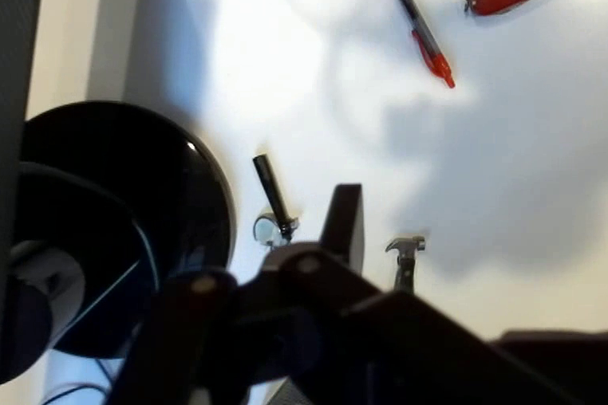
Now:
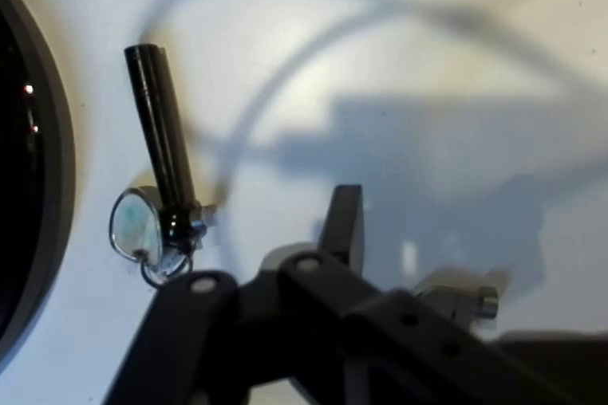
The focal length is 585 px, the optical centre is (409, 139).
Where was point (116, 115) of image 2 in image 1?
[249, 183]
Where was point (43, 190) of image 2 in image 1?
[227, 222]
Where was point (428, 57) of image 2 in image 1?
[387, 141]
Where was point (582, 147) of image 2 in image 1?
[460, 172]
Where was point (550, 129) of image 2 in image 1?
[445, 166]
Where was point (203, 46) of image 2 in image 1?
[284, 148]
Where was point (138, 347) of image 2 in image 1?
on the gripper
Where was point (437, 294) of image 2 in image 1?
[402, 244]
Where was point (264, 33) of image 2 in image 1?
[311, 139]
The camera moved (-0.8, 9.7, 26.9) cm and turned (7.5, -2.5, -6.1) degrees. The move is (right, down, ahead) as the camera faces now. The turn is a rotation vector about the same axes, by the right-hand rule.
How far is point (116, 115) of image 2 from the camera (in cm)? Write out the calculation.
Match in image 1: (249, 183)
Lens distortion: small
Corrected for the turn = (249, 183) rotated by (-7.5, 2.5, 6.1) degrees = (266, 244)
Disparity in x = 266 - 116 = 150 px
Pixels from centre = 266 - 409 = -143 px
Depth = (focal length * move right - pixels from centre * move ahead) / disparity = (585 * (-0.8) - (-143) * 26.9) / 150 = (-468 - (-3846.7)) / 150 = 3378.7 / 150 = 22.5 cm
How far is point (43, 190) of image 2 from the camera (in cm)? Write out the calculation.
Match in image 1: (227, 222)
Lens distortion: small
Corrected for the turn = (227, 222) rotated by (-7.5, 2.5, 6.1) degrees = (238, 281)
Disparity in x = 238 - 43 = 195 px
Pixels from centre = 238 - 409 = -171 px
Depth = (focal length * move right - pixels from centre * move ahead) / disparity = (585 * (-0.8) - (-171) * 26.9) / 195 = (-468 - (-4599.9)) / 195 = 4131.9 / 195 = 21.2 cm
